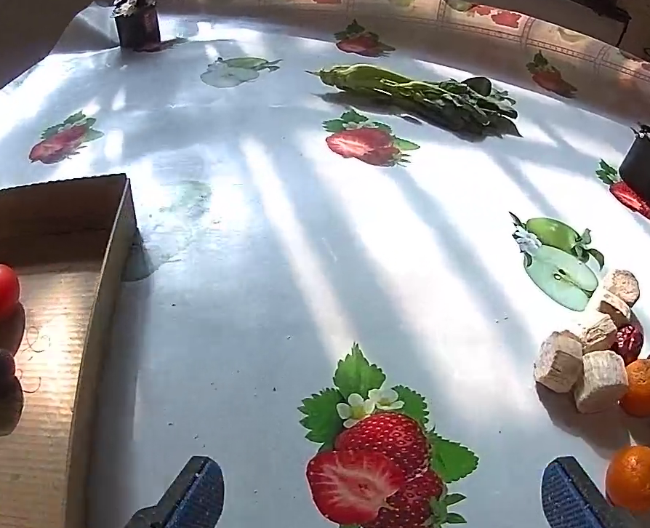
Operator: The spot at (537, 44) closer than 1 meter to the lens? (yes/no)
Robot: Yes.
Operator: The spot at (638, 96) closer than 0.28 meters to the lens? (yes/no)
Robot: No.
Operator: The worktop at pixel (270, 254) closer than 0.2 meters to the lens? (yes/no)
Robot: No.
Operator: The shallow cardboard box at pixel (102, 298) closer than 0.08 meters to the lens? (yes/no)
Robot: No.
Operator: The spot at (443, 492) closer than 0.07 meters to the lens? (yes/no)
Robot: No.
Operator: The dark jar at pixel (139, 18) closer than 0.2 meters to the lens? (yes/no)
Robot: No.
